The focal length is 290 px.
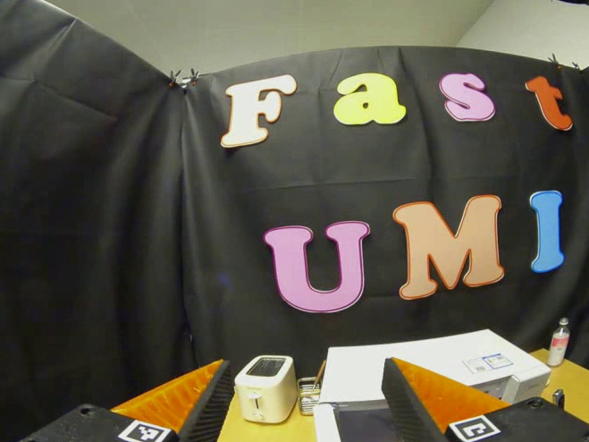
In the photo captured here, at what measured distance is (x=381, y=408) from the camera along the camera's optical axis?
335 millimetres

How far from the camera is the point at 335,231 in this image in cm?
78.9

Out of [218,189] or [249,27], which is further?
[249,27]

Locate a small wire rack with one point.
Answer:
(308, 395)

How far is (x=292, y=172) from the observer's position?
2.778 feet

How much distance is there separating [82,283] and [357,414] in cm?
64.3

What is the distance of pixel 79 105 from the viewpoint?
0.53m

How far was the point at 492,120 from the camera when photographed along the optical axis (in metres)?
0.71

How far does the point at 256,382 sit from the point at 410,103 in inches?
39.19

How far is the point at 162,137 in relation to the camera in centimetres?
87.2

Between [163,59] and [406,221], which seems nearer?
[406,221]

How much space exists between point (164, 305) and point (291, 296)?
1.276ft

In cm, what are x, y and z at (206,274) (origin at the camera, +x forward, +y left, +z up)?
(86.2, 28.2, -18.9)

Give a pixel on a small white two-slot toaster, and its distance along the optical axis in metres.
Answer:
(266,387), 0.543 metres

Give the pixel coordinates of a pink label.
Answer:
(559, 343)

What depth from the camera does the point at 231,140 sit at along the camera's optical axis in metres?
0.91

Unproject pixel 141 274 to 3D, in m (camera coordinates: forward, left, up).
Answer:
(0.717, 0.436, -0.166)

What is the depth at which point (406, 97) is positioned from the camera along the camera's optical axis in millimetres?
798

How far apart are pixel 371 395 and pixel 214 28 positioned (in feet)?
6.64

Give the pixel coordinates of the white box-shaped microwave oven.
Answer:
[440,368]

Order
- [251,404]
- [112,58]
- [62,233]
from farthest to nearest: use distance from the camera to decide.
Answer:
[112,58]
[251,404]
[62,233]

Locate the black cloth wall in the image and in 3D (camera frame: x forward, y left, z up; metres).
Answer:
[91,247], at (0.562, 0.492, -0.065)
